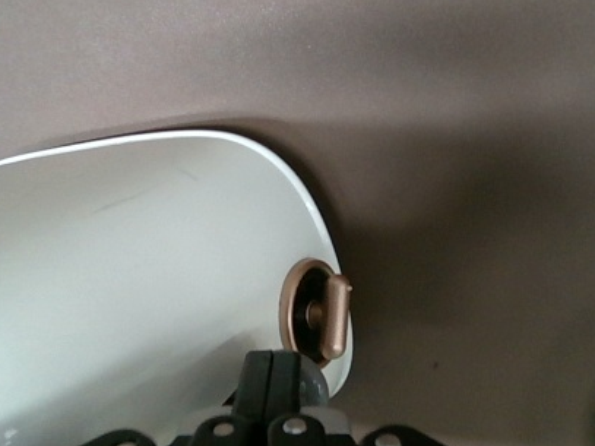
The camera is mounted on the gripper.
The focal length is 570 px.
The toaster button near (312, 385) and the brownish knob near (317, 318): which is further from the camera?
The brownish knob.
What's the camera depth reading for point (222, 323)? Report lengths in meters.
0.167 metres.
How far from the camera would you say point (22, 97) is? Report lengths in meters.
0.298 metres.
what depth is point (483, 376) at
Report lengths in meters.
0.235 metres.
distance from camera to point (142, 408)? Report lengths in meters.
0.142 metres.
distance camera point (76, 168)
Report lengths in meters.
0.219 metres.
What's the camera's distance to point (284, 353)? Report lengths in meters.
0.153 metres.
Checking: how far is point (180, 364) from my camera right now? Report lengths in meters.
0.152 metres.
